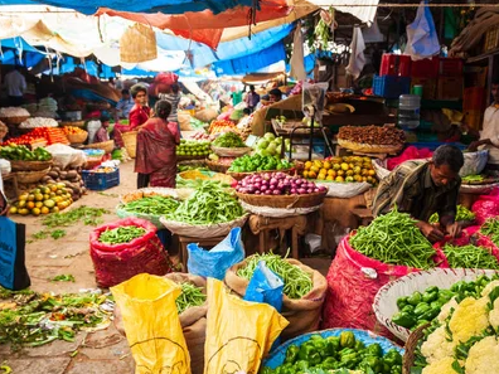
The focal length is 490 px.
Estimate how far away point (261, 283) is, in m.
3.023
